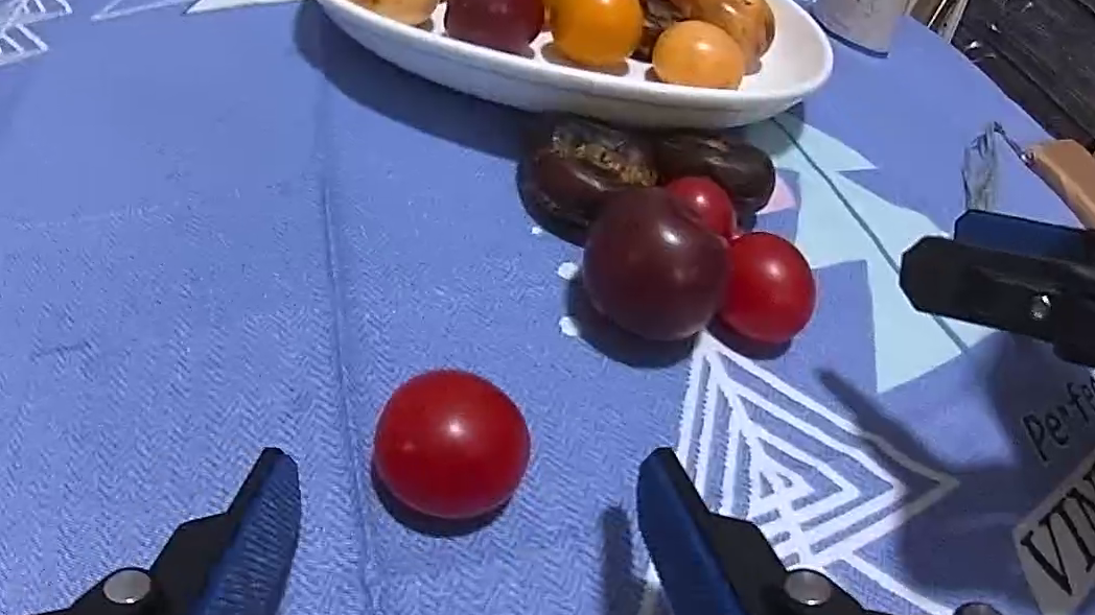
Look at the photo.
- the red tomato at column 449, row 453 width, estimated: 1.2 inches.
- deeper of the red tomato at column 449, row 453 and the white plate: The white plate.
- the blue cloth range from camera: 7.1 inches.
